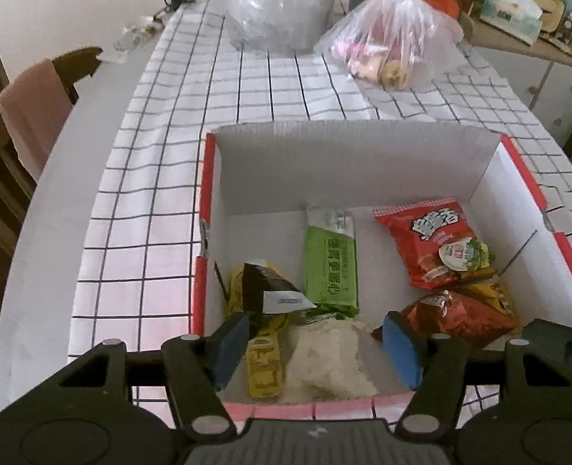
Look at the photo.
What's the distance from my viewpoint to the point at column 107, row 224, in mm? 357 millimeters.
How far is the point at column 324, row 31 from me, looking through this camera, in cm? 55.6 centimeters.
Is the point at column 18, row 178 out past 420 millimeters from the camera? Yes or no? Yes.
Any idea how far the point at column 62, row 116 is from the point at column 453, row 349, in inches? 31.6 inches.
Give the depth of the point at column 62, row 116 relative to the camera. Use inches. 24.6 inches.
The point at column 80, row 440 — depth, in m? 0.050 meters.
